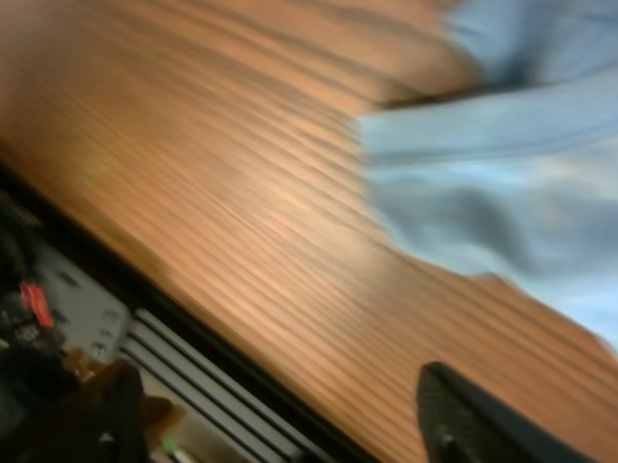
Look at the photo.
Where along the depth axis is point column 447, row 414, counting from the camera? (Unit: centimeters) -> 8.1
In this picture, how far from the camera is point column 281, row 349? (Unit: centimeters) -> 24.0
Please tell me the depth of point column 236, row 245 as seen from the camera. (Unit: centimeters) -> 21.7
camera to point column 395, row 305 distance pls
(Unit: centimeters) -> 20.0
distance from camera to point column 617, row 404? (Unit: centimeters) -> 18.4
